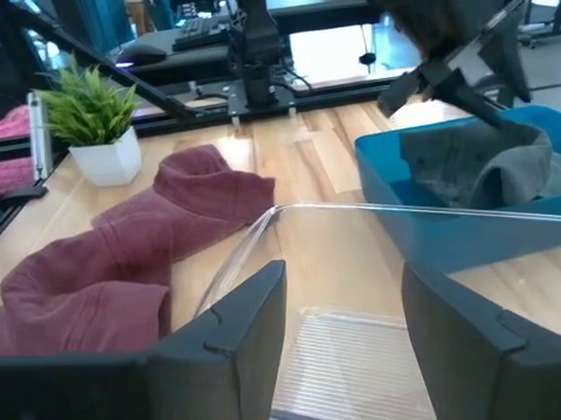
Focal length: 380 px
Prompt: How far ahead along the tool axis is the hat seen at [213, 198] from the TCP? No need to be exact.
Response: about 30 cm

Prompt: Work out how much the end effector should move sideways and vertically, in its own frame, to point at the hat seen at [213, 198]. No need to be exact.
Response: 12 cm left, then 8 cm down

